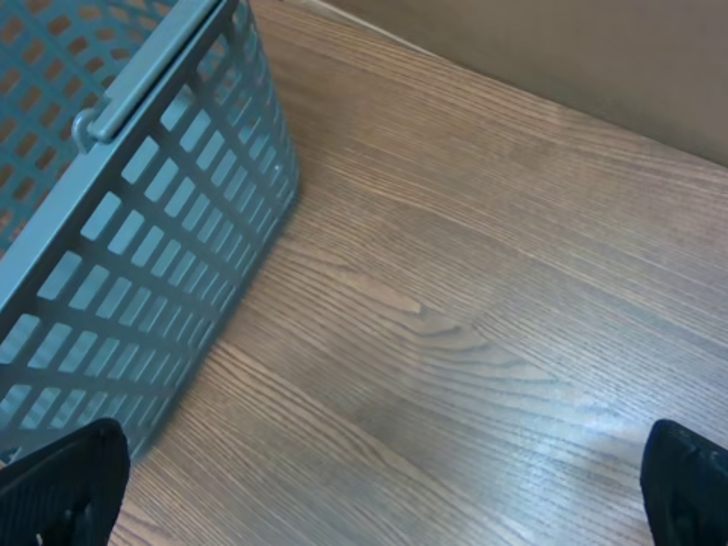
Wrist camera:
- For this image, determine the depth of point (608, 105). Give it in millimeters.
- approx. 488 mm
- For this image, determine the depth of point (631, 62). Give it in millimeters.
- approx. 435 mm
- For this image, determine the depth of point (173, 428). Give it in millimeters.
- approx. 462 mm
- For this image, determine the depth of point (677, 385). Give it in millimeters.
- approx. 402 mm
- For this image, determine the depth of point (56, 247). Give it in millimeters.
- approx. 225 mm
